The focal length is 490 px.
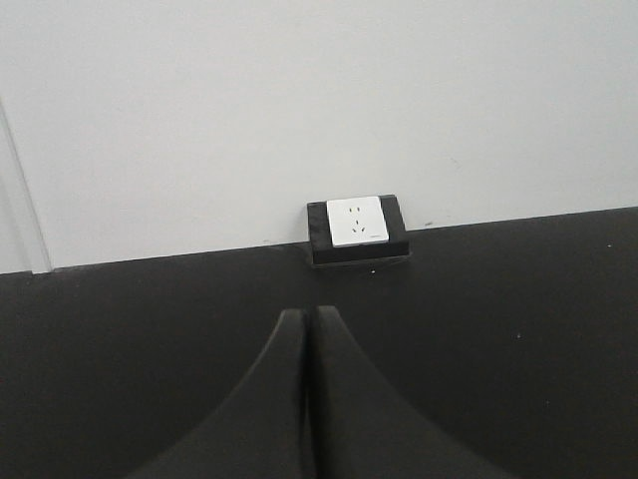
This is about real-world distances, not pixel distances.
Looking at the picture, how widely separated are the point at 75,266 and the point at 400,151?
0.56 m

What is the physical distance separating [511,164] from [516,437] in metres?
0.49

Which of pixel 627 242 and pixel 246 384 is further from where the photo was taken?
pixel 627 242

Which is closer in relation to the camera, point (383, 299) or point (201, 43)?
point (383, 299)

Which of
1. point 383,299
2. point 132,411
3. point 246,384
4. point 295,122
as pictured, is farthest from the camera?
point 295,122

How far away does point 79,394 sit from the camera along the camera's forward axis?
512mm

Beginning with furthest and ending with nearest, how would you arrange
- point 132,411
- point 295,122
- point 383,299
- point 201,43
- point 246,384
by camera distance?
point 295,122 → point 201,43 → point 383,299 → point 132,411 → point 246,384

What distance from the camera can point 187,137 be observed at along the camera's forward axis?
2.447ft

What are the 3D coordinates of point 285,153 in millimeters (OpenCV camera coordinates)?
(-33, -102, 767)

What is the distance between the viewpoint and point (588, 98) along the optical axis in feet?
2.50

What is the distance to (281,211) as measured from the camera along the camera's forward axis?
31.62 inches

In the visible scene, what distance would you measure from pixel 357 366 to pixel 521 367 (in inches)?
18.49

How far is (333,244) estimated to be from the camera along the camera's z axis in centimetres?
73.2

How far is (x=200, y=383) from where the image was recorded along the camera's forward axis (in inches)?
20.16

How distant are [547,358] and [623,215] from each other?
0.43 meters

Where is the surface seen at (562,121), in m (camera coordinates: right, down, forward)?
(0.401, -0.152, 0.775)

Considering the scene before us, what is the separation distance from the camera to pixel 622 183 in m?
0.82

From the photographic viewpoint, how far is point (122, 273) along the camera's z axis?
764mm

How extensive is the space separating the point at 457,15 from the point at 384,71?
0.12 meters

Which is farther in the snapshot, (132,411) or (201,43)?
(201,43)

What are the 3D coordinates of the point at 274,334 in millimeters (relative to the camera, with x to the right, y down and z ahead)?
(-7, 25, 103)

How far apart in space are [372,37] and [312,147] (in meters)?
0.18

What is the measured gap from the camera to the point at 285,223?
812mm
